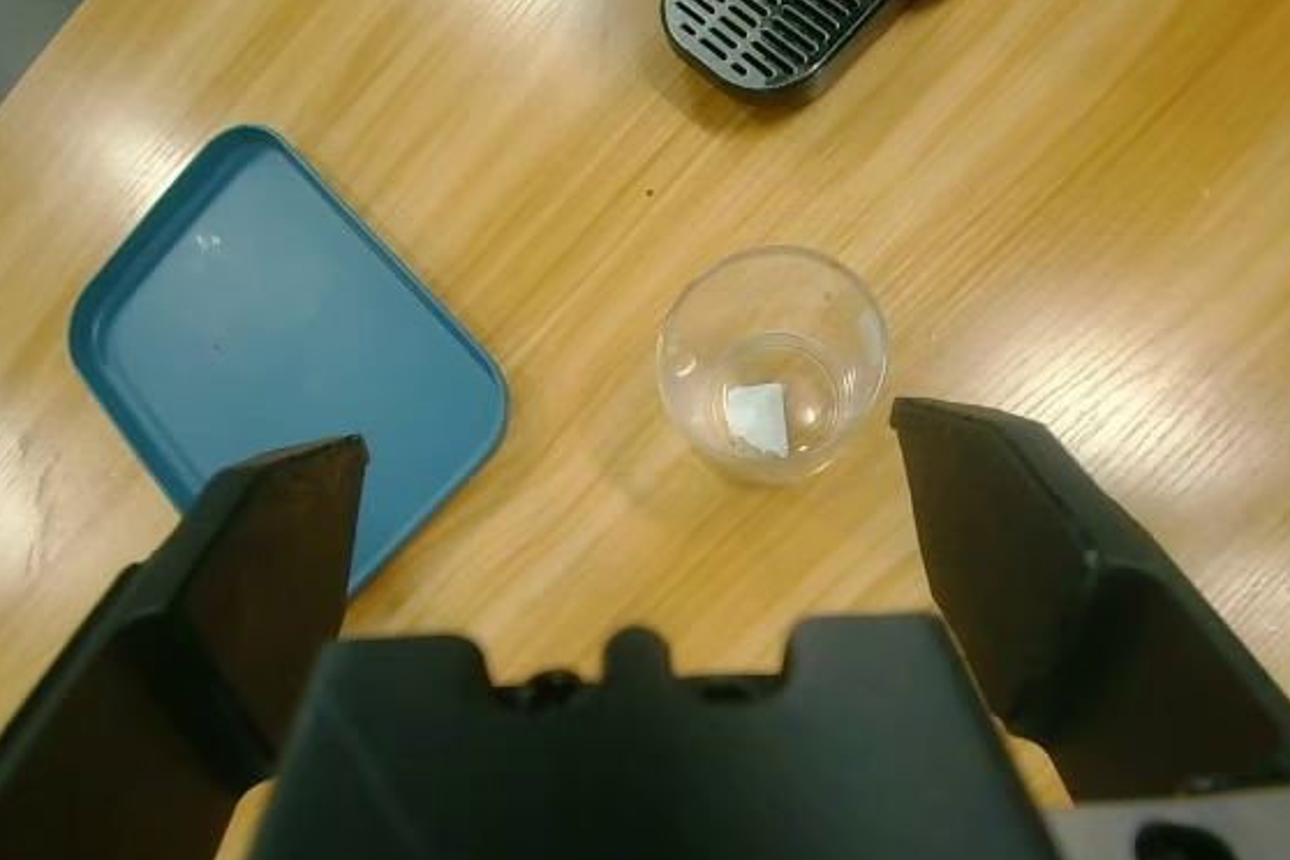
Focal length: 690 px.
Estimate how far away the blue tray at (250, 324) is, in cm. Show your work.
True size ≈ 17.1 cm
Edges: (164, 486), (393, 257)
Size in the image = √((393 − 164)² + (486 − 257)²) = 324 px
Depth = focal length × true size / size in the image = 690 × 17.1 / 324 = 36.4 cm
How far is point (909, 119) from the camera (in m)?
0.295
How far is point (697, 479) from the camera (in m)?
0.303
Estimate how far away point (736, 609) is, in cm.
29.5
